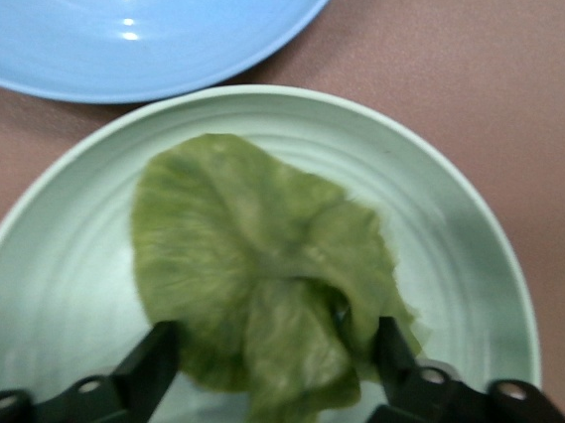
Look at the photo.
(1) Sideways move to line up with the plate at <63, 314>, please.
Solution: 8.0 cm to the left
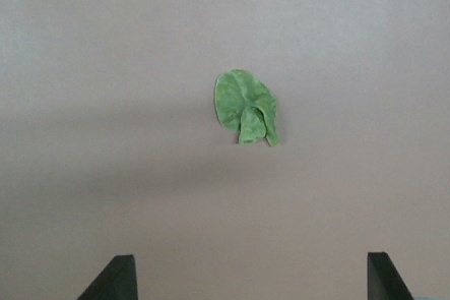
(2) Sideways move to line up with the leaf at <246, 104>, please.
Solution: 3.4 cm to the left
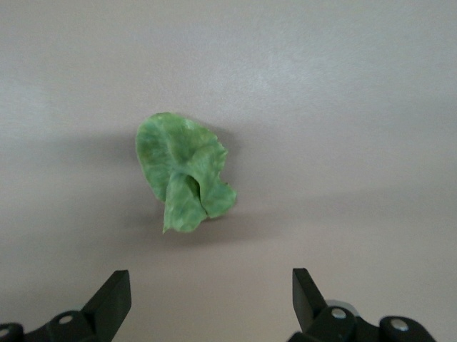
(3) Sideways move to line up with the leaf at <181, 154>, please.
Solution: 3.2 cm to the left
